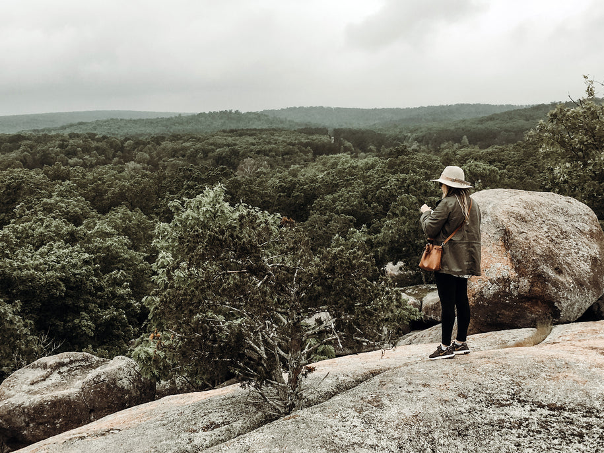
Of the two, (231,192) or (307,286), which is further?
(231,192)

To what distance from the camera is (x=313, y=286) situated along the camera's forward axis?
6.96 m

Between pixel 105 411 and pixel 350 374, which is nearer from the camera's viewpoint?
pixel 350 374

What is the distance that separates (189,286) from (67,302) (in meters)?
23.3

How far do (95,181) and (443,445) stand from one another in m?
64.5

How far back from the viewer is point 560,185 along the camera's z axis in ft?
72.7

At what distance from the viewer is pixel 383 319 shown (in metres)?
7.10

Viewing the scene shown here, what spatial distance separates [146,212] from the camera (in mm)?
59172

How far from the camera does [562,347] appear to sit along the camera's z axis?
8394mm

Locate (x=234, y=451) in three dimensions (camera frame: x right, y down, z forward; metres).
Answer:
(-0.83, 2.79, 5.46)

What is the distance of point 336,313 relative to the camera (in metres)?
7.06

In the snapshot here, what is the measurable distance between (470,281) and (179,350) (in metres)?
8.54

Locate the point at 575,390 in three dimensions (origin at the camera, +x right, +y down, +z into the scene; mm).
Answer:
(3780, 2269, 6106)

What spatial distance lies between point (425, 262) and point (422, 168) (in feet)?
181

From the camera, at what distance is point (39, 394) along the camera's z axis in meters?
12.7

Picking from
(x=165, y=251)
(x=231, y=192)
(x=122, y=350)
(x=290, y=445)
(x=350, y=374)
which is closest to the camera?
(x=290, y=445)

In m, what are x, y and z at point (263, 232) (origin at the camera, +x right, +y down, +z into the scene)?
(-0.66, 0.10, 7.48)

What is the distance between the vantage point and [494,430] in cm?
539

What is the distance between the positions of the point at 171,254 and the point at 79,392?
11755mm

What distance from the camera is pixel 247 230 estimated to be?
7471 millimetres

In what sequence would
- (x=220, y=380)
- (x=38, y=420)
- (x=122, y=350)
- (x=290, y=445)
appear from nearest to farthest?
1. (x=290, y=445)
2. (x=38, y=420)
3. (x=220, y=380)
4. (x=122, y=350)

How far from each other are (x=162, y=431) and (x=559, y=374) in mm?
6038

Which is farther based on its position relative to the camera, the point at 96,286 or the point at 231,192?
the point at 231,192
